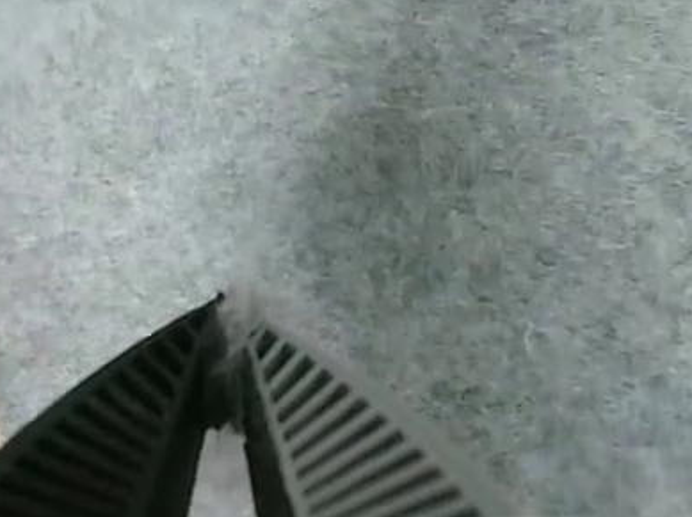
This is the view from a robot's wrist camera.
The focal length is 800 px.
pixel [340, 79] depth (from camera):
27.0 cm
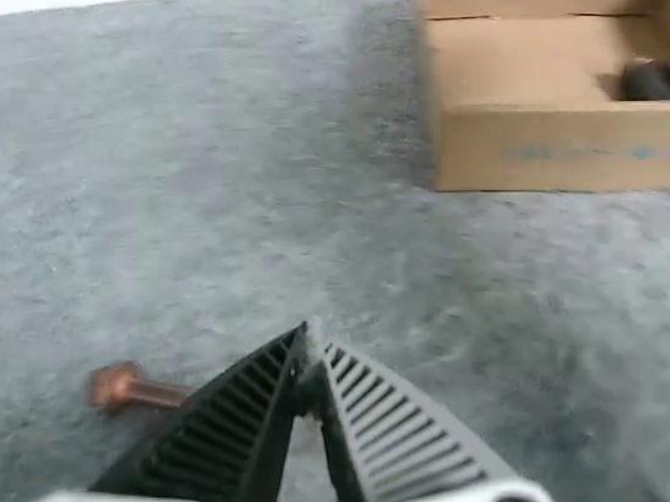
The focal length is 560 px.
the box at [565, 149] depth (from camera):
24.7 cm
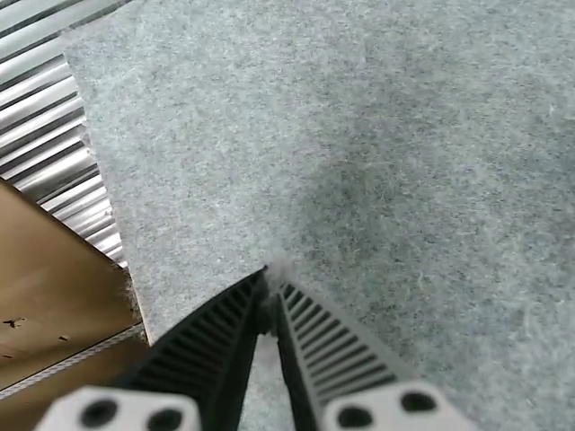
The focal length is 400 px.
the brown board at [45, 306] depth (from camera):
55.9 cm
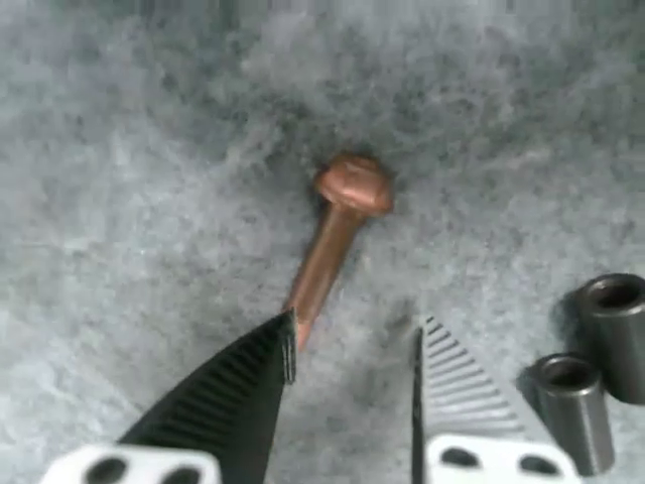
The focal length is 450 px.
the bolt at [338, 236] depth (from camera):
12.5 cm
